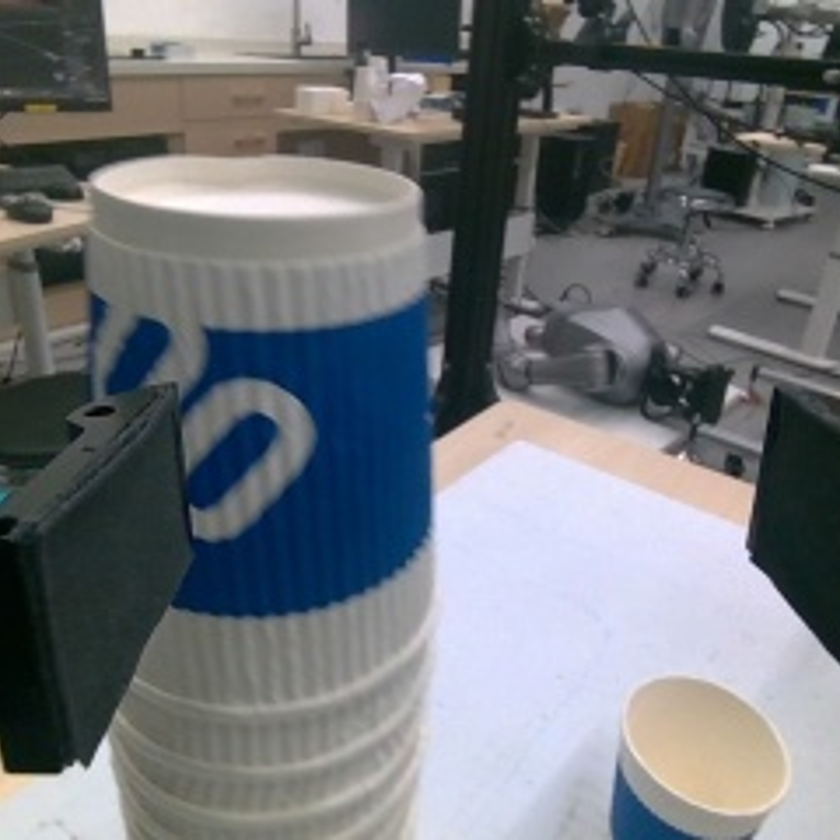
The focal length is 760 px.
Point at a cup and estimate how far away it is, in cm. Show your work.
Location: (705, 761)
Opposite edges: (621, 757), (785, 757)
Size in pixels = 785 - 621 = 164 px
Physical size ~ 7.8 cm
Depth = focal length * physical size / size in pixels = 760 * 7.8 / 164 = 36.1 cm
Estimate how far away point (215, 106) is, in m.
2.758
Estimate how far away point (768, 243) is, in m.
4.138
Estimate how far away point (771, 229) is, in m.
4.428
